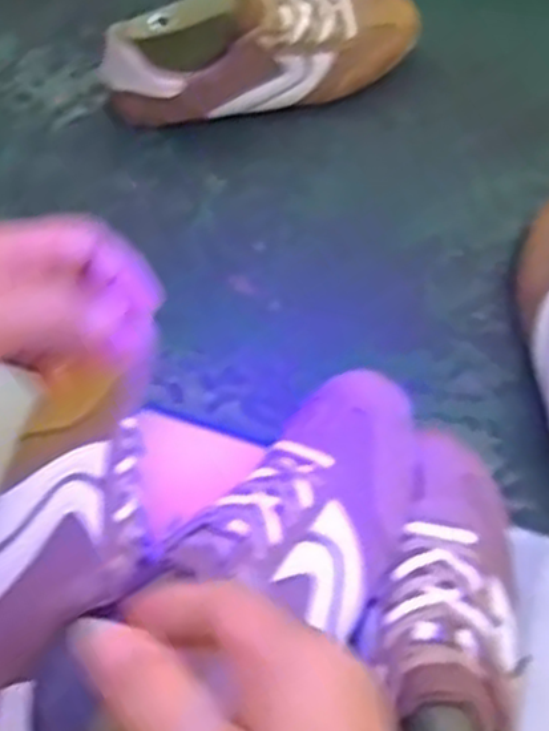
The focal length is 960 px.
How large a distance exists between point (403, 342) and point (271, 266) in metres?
0.108

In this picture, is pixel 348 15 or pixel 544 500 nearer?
pixel 544 500

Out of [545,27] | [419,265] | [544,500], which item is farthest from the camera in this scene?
[545,27]

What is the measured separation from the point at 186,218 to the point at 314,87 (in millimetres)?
150

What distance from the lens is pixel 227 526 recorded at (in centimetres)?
49.1

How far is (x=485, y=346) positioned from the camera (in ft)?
2.263

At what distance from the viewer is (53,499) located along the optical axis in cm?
48.7

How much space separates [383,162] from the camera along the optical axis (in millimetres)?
734

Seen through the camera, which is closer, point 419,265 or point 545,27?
point 419,265

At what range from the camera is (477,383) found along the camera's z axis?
679 mm

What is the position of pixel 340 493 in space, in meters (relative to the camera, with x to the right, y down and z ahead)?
(0.034, 0.065, 0.506)

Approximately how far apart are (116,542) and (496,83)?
0.497 m

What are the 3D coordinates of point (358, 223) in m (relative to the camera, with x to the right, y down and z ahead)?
(0.062, -0.106, 0.712)

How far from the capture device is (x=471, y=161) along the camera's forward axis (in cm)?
74.5

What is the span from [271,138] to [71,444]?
1.102ft

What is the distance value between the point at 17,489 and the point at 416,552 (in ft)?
0.678

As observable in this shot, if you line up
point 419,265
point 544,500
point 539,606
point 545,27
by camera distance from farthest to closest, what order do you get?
point 545,27 → point 419,265 → point 544,500 → point 539,606

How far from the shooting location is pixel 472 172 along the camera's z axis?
0.741m

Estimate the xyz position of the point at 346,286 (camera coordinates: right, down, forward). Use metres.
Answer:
(0.052, -0.058, 0.692)

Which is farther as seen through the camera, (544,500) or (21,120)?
(21,120)

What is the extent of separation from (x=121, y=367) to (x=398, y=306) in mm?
250

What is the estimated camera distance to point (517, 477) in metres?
0.647

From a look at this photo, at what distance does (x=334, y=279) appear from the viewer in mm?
693
